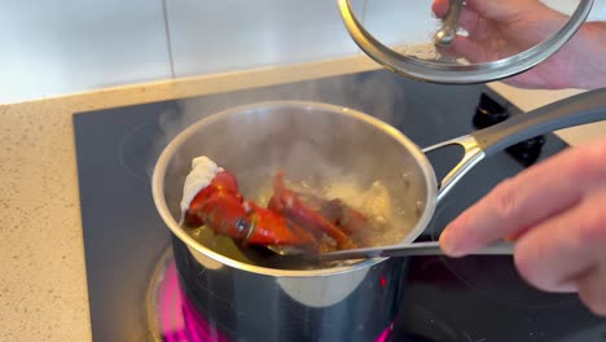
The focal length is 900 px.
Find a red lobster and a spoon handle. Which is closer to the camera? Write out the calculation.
Red lobster: pixel (275, 216), depth ≈ 65.8 cm
Spoon handle: pixel (413, 251), depth ≈ 55.9 cm
Compare the depths: 55.9 < 65.8
Closer: spoon handle
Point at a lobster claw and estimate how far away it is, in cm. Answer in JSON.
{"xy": [241, 216], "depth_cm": 64.3}
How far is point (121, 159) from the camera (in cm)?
78.0
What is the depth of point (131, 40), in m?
0.830
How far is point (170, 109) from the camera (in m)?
0.838
